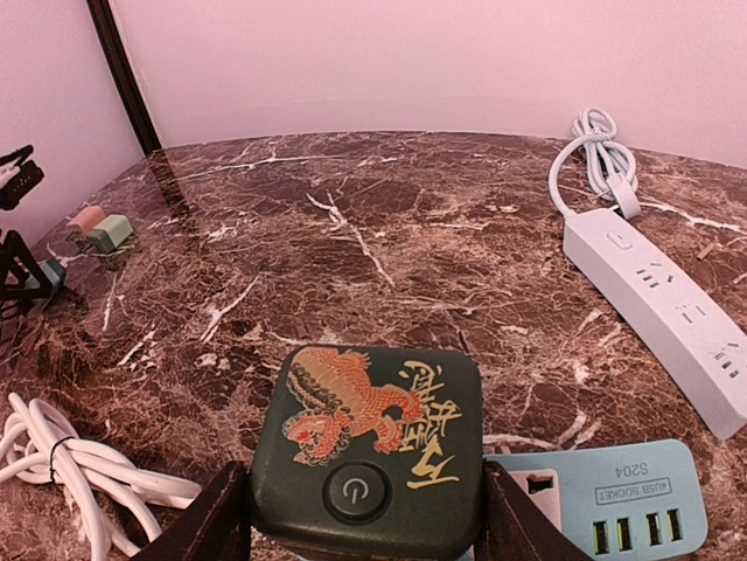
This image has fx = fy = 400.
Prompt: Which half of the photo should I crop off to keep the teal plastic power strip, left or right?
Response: left

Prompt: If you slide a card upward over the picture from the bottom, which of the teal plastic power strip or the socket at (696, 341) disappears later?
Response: the socket

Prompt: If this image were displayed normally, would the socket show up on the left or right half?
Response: right

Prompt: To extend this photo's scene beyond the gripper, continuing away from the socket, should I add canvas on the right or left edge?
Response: left

